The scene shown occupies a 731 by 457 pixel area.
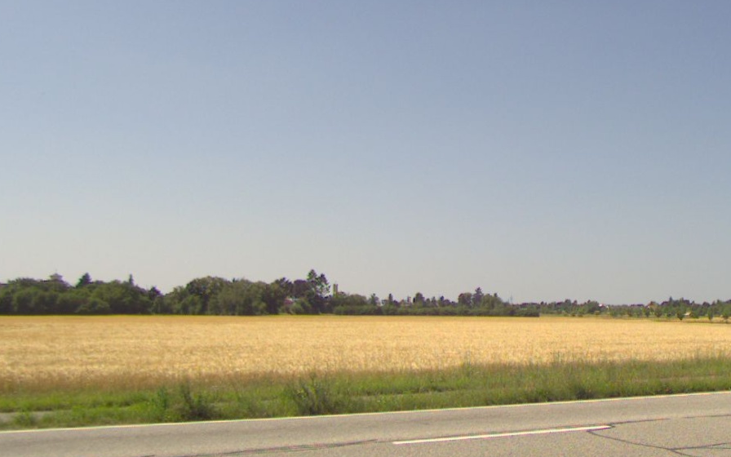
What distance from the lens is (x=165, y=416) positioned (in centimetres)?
1227

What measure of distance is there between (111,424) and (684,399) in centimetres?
865

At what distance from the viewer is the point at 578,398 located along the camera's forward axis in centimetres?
1309

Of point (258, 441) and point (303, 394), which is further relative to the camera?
point (303, 394)

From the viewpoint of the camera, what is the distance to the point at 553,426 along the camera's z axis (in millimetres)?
9629

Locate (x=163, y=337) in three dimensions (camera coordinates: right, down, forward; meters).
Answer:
(-11.19, 5.97, 47.27)

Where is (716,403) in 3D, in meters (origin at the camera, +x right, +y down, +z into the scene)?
(5.41, 2.58, 11.63)

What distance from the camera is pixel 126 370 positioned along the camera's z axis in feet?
78.5

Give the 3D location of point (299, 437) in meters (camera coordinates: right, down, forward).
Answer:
(-0.75, 2.32, 9.36)

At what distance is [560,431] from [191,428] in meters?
4.65

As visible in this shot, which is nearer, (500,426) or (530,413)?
(500,426)

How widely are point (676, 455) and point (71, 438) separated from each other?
22.2ft

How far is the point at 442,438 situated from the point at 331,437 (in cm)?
132

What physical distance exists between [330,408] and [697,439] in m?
6.27

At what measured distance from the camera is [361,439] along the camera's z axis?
886cm

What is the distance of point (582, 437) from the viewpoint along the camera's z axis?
8.66 metres

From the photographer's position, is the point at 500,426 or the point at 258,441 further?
the point at 500,426

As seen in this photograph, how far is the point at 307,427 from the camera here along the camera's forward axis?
32.9 feet

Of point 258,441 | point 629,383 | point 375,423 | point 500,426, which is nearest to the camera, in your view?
point 258,441

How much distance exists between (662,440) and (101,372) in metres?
18.7

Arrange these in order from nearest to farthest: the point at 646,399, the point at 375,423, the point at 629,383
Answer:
the point at 375,423 → the point at 646,399 → the point at 629,383

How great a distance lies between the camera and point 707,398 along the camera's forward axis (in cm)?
1263

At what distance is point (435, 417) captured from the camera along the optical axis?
11.1 meters
